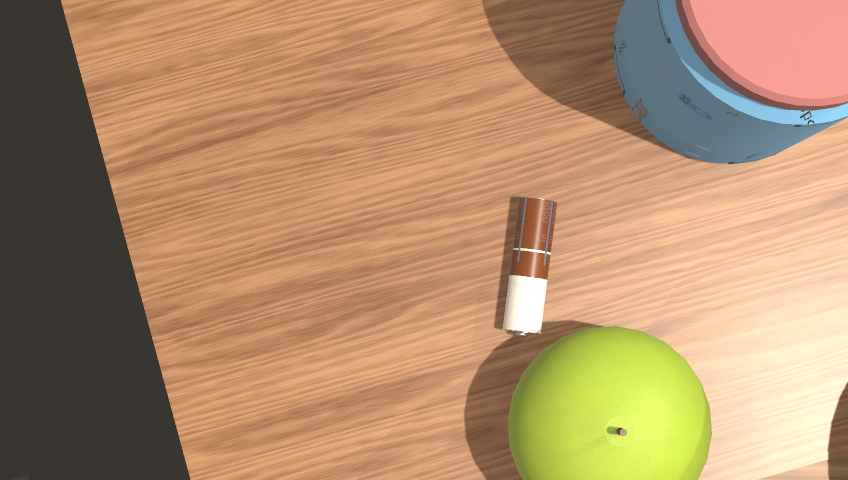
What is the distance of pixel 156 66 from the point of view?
716 mm

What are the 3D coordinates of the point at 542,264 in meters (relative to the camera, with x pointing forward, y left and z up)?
(0.700, -0.044, -0.009)

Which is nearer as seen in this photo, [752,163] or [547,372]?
[547,372]

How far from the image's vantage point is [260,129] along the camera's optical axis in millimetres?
715

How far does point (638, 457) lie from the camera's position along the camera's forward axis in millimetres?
644

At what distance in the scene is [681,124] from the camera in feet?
2.156

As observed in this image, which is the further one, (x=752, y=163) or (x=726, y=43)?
(x=752, y=163)

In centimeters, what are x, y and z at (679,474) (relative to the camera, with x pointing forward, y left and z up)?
(65.2, -8.8, -8.1)

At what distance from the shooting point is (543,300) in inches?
27.64

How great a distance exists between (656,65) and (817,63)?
0.073 meters

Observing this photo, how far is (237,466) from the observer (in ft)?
2.321

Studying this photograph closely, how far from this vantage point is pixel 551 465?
2.136 ft

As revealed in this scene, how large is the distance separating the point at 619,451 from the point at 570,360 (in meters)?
0.036

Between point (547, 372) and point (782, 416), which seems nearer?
point (547, 372)

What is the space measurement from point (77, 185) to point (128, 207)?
2.452 ft

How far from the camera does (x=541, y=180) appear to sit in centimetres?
71.5

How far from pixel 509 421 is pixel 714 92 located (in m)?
0.152
